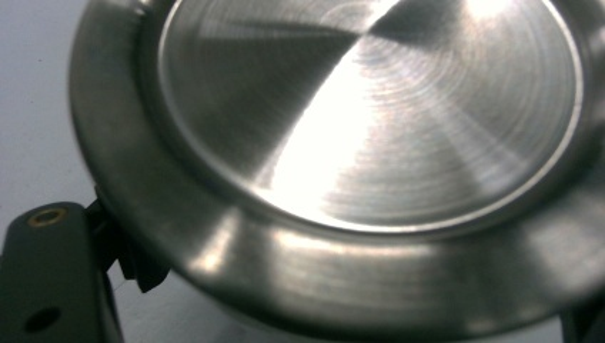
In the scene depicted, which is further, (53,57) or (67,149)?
(53,57)

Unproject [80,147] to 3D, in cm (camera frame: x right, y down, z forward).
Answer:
(-10.7, -1.1, 14.8)

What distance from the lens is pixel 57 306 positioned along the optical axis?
0.049m

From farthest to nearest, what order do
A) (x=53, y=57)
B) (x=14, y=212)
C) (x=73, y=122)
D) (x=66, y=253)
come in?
(x=53, y=57) > (x=73, y=122) > (x=14, y=212) > (x=66, y=253)

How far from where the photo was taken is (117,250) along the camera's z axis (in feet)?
0.255

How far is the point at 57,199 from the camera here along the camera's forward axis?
14.1cm

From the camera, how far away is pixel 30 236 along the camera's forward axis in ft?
0.206

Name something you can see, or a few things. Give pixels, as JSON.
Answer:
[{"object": "disc", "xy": [371, 120]}]

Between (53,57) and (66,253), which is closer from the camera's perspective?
(66,253)

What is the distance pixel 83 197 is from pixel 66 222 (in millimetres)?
89

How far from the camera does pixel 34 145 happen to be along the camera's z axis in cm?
15.5

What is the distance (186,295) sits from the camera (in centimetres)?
12.3

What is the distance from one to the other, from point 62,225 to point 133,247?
0.016 meters

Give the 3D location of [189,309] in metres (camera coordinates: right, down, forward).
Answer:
(-0.044, 0.054, 0.120)

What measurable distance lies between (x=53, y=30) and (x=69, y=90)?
6.0cm

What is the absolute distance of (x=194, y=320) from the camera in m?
0.118

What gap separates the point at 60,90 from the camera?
0.172 metres

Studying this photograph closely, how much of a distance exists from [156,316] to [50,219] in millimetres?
67
